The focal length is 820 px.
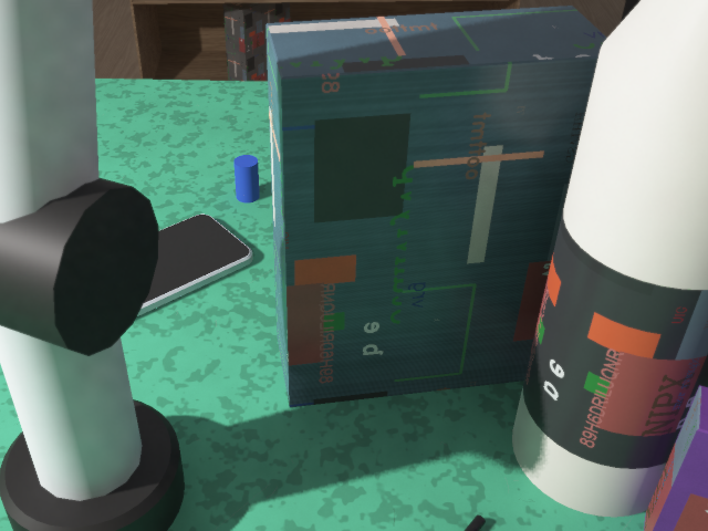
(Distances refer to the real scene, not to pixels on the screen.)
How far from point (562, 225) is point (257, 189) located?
32.7 centimetres

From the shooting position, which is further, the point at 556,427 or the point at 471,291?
the point at 471,291

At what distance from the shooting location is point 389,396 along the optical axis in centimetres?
49.8

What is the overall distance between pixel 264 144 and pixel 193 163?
0.225 ft

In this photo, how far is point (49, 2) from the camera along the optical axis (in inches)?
10.49

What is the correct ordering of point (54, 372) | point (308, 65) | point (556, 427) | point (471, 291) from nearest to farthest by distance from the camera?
point (54, 372) < point (308, 65) < point (556, 427) < point (471, 291)

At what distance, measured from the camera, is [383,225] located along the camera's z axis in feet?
1.365

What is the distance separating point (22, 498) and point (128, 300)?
0.426 ft

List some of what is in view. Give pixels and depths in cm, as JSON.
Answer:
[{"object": "cylinder", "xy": [247, 178], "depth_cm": 64.2}, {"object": "box", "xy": [419, 193], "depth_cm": 40.8}]

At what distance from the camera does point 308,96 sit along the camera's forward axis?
1.193 feet

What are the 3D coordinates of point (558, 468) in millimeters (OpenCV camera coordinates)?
(105, 105, 430)

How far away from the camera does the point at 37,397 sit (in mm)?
346

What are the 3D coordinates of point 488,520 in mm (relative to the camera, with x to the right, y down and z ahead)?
(70, 133, 432)

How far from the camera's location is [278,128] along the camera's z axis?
0.391m

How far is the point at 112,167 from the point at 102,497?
36.9 cm

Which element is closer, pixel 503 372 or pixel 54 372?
pixel 54 372

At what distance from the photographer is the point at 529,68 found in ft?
1.236

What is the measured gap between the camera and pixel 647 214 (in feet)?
1.074
